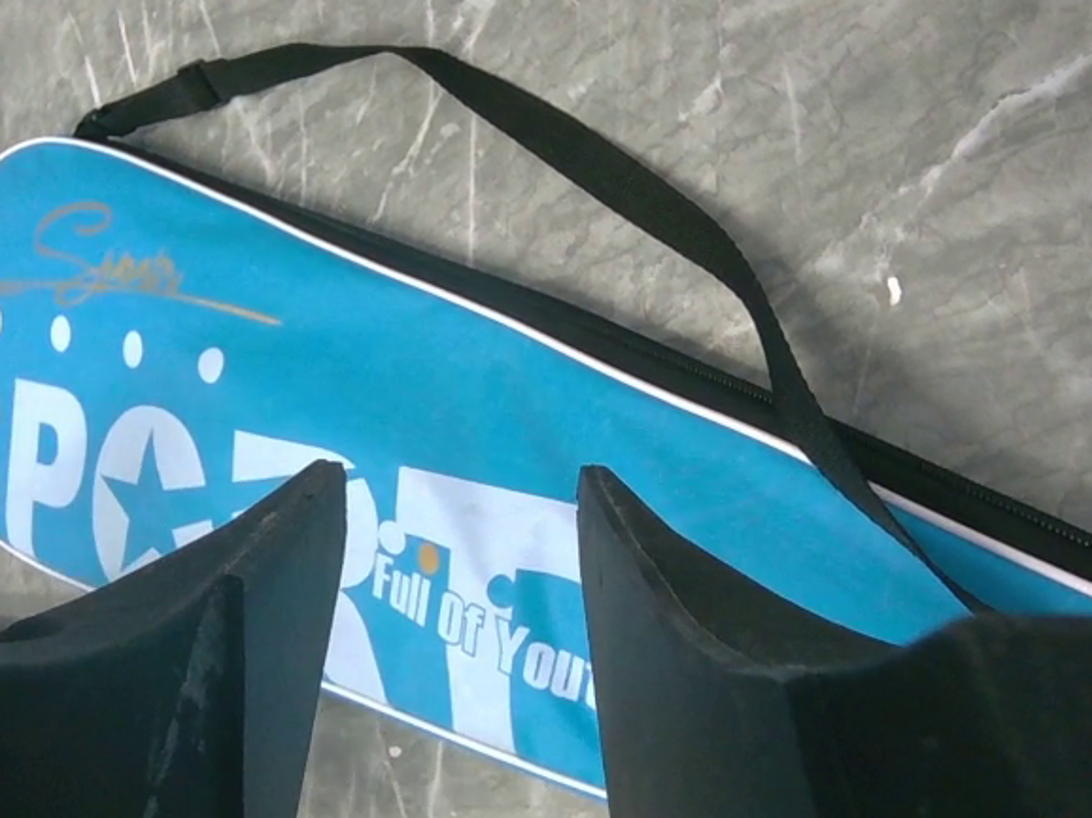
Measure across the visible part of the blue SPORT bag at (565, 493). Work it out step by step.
Physical size ≈ 20.9 cm
Edge pixels: (461, 742), (689, 201)
Apparent size = √((689 - 461)² + (742 - 201)²) = 587 px
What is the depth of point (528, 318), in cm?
29.0
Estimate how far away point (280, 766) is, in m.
0.104
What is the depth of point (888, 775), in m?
0.039
